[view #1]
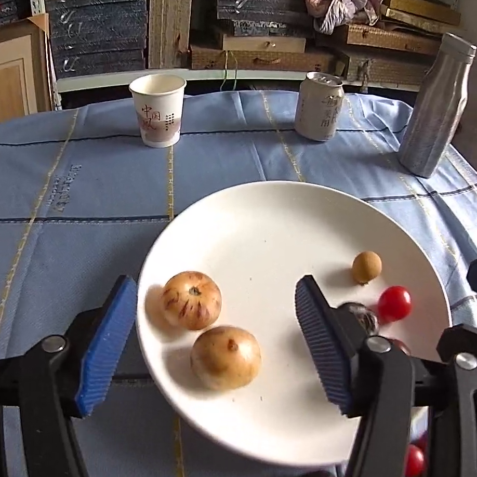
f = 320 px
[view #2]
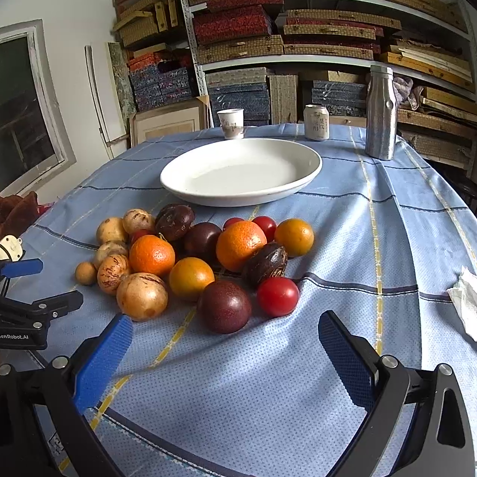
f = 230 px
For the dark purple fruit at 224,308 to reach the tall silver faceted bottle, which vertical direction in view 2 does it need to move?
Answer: up
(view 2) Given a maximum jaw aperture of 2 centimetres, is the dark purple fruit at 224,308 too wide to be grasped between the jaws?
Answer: yes
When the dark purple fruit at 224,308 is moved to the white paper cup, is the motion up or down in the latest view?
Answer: up
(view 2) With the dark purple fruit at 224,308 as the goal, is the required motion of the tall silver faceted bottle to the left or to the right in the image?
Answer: left
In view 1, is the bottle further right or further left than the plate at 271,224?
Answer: right
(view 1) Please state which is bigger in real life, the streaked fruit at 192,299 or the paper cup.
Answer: the paper cup
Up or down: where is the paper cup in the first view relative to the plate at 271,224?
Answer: up
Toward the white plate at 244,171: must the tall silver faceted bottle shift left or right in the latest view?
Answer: left
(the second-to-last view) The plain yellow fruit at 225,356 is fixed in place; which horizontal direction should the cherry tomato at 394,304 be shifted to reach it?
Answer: left
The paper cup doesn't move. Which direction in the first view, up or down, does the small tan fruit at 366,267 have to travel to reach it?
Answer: up
